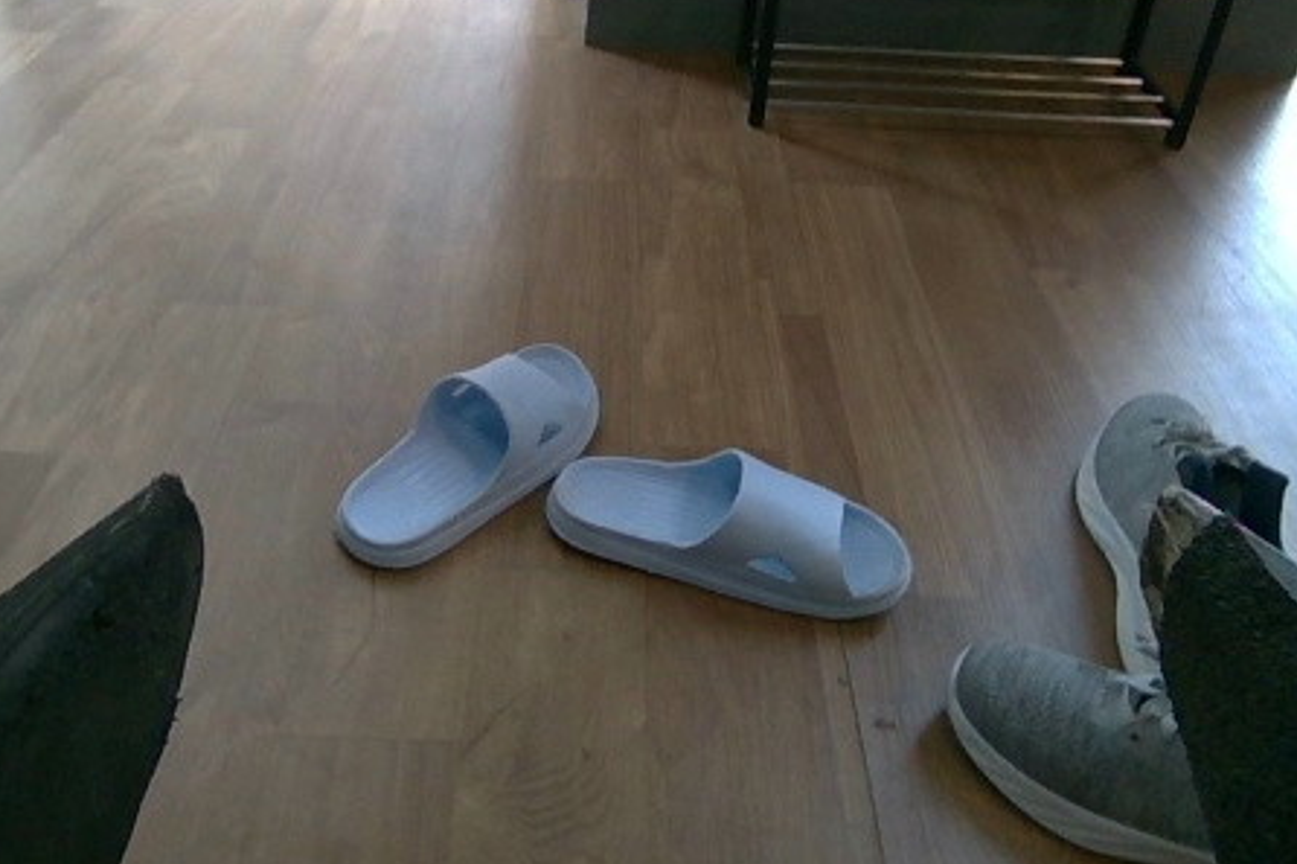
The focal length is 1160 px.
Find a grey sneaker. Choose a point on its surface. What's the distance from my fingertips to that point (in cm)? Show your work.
Where the fingertips would meet: pixel (658, 520), depth ≈ 10.2 cm
Grey sneaker: pixel (1071, 737), depth ≈ 59.4 cm
Ahead = object depth − fingertip depth = 59.4 − 10.2 = 49.2 cm
Right of the fingertips ≈ 25.7 cm
Down from the fingertips ≈ 21.7 cm
Distance = √(ahead² + right² + down²) = √(49.2² + 25.7² + 21.7²) = 59.6 cm
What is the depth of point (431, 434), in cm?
80.1
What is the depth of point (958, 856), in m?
0.583
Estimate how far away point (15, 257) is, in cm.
105.1
